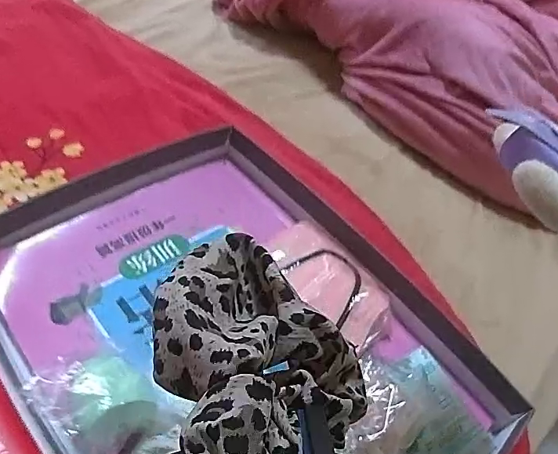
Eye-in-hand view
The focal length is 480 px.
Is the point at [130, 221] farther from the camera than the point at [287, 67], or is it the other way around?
Farther: the point at [287, 67]
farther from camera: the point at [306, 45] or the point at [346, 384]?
Farther: the point at [306, 45]
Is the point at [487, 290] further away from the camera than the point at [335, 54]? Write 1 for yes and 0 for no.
0
